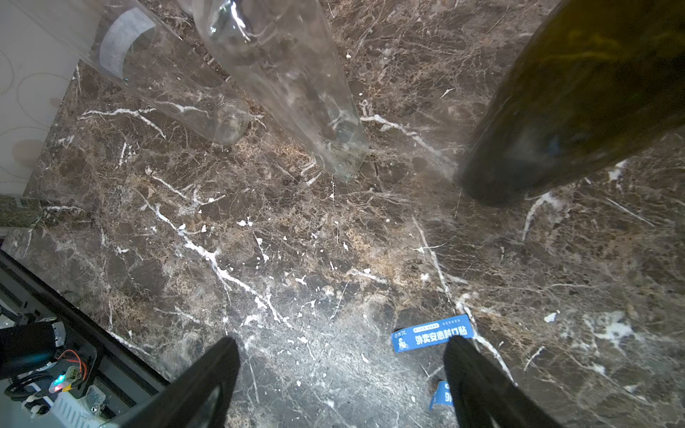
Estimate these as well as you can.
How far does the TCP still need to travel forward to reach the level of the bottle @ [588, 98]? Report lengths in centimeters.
About 4.4 cm.
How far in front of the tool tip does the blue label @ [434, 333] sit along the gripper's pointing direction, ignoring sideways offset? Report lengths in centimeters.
Looks like 10.5 cm.
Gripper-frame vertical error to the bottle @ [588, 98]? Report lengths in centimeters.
The up/down move of the end effector in its own frame that lines it up with the bottle @ [588, 98] is 8.3 cm up.
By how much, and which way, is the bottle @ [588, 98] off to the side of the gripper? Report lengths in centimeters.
9.9 cm to the right, approximately.
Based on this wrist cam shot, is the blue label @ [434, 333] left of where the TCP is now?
No.
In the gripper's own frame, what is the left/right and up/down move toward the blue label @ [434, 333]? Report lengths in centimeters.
Move 9.3 cm to the right and 12.4 cm down.
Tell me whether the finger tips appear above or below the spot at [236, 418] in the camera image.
In the camera image, the finger tips are above the spot at [236, 418].
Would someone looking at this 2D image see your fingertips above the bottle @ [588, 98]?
No.
